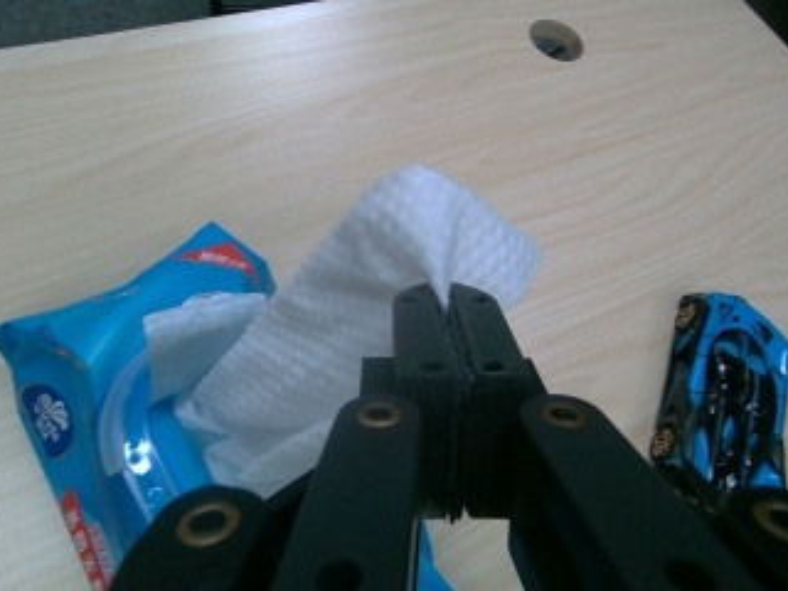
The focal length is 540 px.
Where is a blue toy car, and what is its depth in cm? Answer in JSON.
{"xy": [717, 444], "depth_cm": 28.8}
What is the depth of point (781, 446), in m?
0.30
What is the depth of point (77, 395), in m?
0.20
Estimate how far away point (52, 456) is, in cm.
22.6
